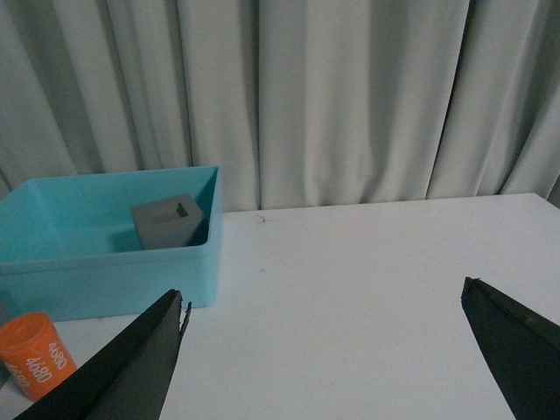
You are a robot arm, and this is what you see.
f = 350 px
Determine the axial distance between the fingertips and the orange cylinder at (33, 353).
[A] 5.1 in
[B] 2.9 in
A
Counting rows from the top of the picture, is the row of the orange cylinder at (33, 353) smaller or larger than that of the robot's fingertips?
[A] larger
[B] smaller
A
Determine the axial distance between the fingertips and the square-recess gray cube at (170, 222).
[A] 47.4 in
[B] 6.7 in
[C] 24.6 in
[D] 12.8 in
D
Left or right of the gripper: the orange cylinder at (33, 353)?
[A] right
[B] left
B
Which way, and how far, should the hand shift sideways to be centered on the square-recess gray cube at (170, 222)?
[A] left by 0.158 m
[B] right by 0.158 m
A
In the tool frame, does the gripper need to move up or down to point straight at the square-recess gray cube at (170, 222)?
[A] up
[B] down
B
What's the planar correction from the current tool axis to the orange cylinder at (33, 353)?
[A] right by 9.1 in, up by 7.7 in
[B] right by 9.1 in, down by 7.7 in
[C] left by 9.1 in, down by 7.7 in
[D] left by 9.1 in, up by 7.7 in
C
